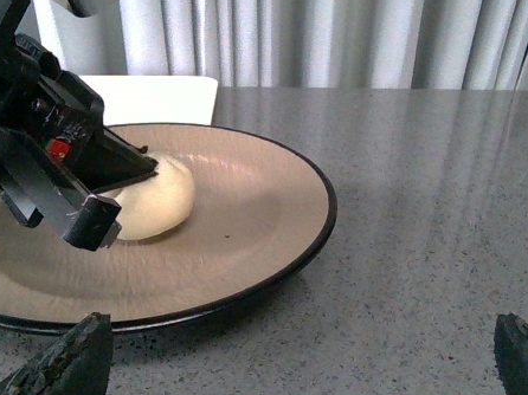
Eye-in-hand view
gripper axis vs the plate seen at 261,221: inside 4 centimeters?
no
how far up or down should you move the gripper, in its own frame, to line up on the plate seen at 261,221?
down: 7.1 centimeters
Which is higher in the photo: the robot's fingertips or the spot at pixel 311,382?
the robot's fingertips
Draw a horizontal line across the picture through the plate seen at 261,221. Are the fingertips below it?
yes
